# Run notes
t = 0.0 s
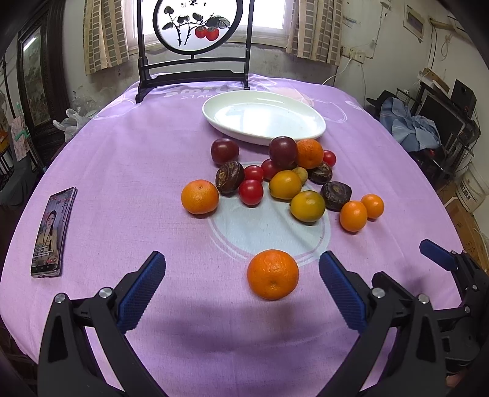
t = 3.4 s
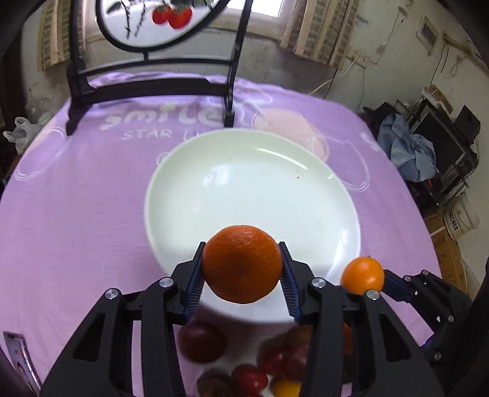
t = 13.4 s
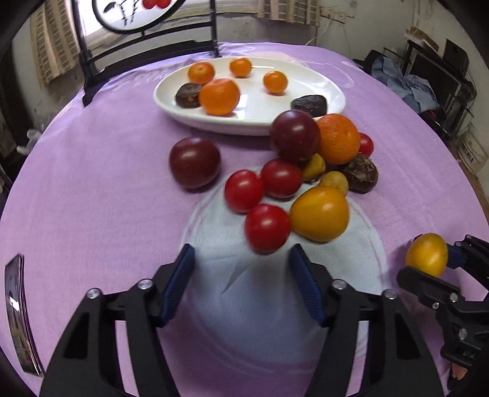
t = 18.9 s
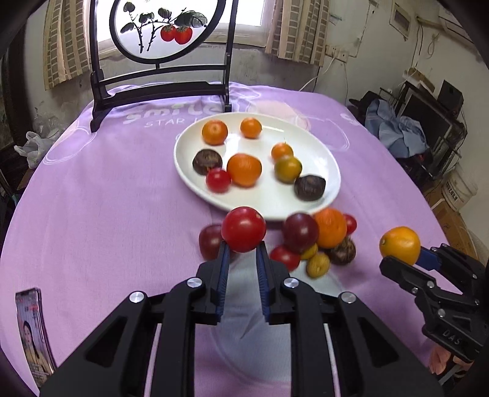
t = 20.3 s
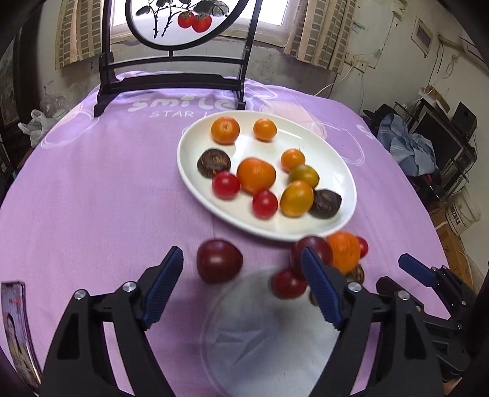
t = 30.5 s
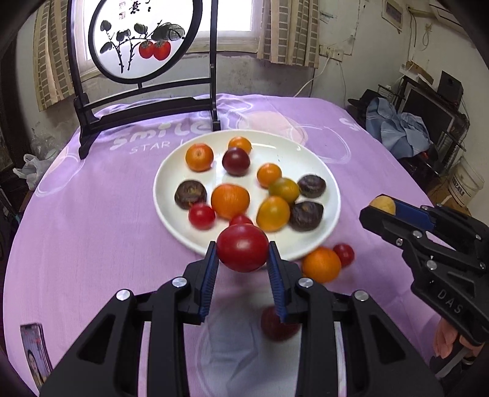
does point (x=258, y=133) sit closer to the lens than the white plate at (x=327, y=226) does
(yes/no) no
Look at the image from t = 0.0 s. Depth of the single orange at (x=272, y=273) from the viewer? Approximately 13.9 centimetres.
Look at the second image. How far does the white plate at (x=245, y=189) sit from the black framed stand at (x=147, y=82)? My estimate is 29.4 centimetres.
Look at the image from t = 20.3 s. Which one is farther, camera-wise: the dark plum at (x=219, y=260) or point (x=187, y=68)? Point (x=187, y=68) is further away.
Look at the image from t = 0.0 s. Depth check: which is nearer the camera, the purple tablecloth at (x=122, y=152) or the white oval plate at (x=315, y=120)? That's the purple tablecloth.
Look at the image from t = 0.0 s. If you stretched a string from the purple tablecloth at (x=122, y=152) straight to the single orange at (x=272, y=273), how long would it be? Estimated: 32.2 centimetres.
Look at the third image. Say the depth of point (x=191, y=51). That's 33.6 centimetres.
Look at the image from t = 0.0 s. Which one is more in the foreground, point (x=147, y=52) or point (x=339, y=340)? That would be point (x=339, y=340).
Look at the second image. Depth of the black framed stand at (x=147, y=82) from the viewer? I'd estimate 28.3 centimetres.
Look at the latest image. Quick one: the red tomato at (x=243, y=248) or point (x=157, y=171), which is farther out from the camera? Point (x=157, y=171) is farther.
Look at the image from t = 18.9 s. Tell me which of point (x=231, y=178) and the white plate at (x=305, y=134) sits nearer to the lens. Point (x=231, y=178) is nearer the lens.
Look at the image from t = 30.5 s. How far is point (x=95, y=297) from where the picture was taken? Point (x=95, y=297) sits about 14.8 centimetres away.
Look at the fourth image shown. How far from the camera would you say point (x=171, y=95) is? Looks like 39.2 centimetres.
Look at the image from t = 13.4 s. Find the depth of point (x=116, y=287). I'd say 10.4 centimetres.
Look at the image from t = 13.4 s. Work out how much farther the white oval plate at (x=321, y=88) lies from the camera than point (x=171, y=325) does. Around 13.8 centimetres, I think.
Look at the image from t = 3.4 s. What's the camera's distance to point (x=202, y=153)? Depth: 23.9 centimetres.
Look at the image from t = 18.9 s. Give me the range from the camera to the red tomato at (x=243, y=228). Approximately 10.9 centimetres.
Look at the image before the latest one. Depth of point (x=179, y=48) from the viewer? About 28.5 centimetres from the camera.
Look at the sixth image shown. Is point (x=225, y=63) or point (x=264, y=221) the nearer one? Pretty sure it's point (x=264, y=221).
